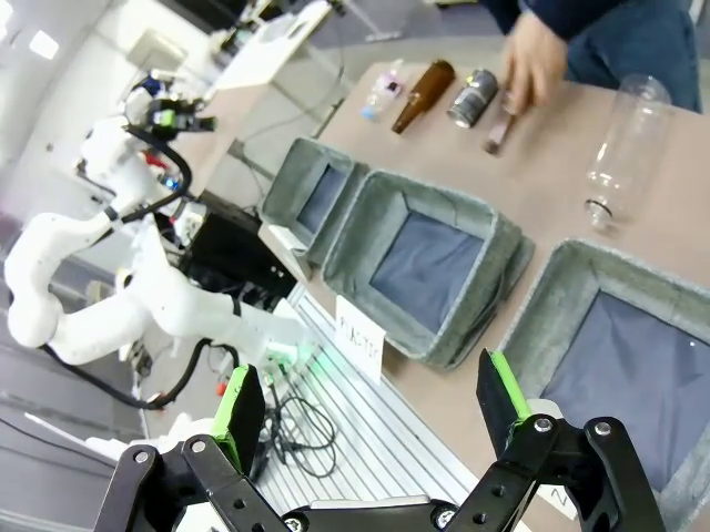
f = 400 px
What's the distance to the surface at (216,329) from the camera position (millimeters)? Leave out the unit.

913

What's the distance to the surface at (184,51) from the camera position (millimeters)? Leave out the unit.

4668

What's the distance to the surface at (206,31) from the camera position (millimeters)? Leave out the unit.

4685

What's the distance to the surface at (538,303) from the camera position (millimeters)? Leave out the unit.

431

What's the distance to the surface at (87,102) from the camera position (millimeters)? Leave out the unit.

4168

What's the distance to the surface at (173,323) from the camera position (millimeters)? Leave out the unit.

823

